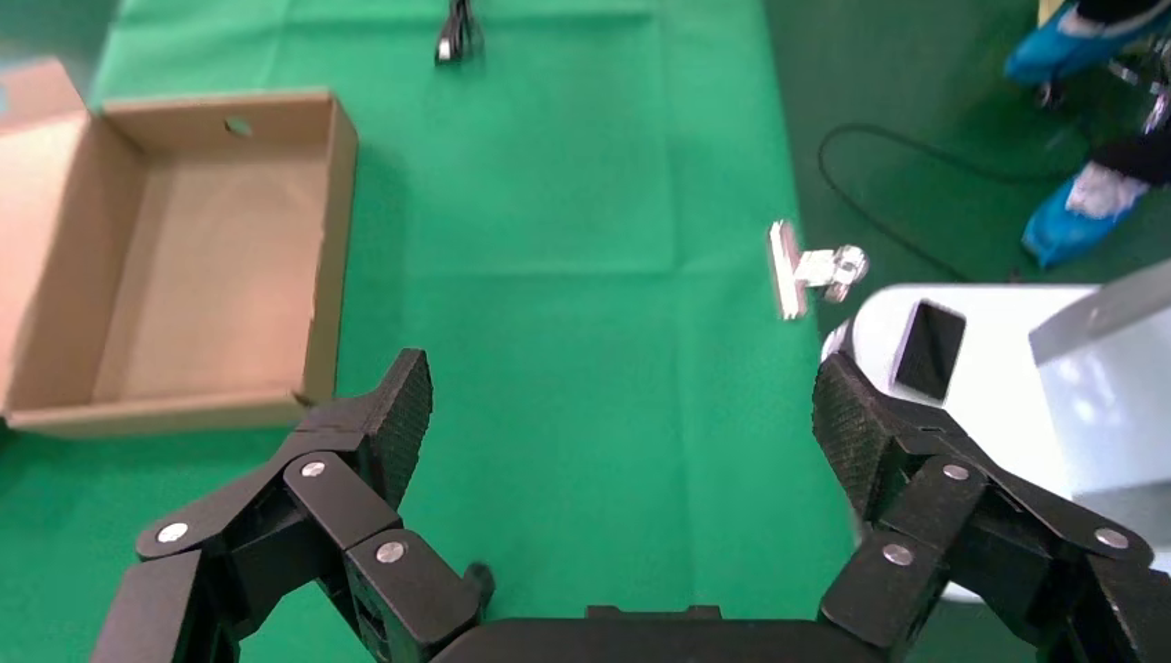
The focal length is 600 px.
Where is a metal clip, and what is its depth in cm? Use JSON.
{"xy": [831, 268], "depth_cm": 43.0}
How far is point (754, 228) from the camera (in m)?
0.465
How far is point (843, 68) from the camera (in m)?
0.528
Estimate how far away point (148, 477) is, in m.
0.390
